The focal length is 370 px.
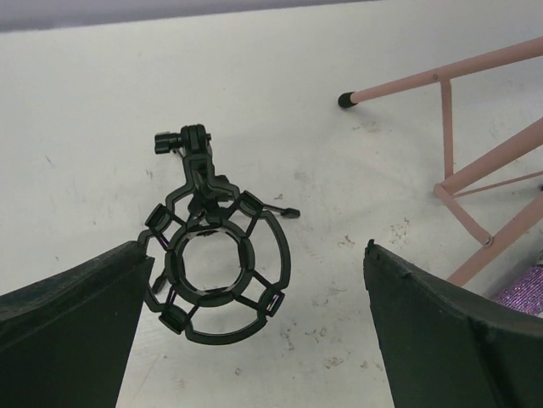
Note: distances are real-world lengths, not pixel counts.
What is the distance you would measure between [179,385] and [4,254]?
23.5 cm

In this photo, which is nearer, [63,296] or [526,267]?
[63,296]

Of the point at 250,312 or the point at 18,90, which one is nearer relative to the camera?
the point at 250,312

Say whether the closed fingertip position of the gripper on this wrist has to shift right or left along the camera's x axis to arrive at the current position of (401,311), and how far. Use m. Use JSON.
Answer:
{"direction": "right", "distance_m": 0.045}

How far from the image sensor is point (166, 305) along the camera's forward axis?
21.9cm

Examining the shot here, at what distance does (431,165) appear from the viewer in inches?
18.94

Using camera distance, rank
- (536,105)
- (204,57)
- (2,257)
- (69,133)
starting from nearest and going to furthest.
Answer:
(2,257) → (69,133) → (204,57) → (536,105)

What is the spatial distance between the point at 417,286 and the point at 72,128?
45.8 centimetres

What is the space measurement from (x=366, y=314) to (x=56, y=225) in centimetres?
36.1

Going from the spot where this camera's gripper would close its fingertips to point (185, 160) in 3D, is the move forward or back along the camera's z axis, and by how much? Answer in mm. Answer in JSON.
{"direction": "forward", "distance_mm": 89}

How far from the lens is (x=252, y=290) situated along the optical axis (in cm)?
40.7

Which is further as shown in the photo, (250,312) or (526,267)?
(526,267)

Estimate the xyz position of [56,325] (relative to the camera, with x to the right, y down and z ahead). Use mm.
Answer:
(-50, 28, 84)

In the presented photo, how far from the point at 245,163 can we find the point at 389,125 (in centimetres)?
20.0

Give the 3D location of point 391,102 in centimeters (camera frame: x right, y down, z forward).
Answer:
(16.4, -13.8, 50.4)

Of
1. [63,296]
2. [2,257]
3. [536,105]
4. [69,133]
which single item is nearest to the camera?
[63,296]

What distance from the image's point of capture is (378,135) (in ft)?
1.593

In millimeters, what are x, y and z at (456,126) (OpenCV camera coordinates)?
(254, -106, 504)

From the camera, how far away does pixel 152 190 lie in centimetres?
42.8

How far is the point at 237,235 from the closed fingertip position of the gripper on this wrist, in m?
0.079

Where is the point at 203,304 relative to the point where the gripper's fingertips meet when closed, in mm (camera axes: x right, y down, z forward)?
(-32, 39, 60)

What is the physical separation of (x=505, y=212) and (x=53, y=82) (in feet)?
1.959

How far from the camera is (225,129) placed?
1.520ft

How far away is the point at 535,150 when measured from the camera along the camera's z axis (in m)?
0.507

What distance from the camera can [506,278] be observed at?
0.445 meters

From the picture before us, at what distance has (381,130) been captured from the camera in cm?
48.8

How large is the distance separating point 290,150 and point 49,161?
288 mm
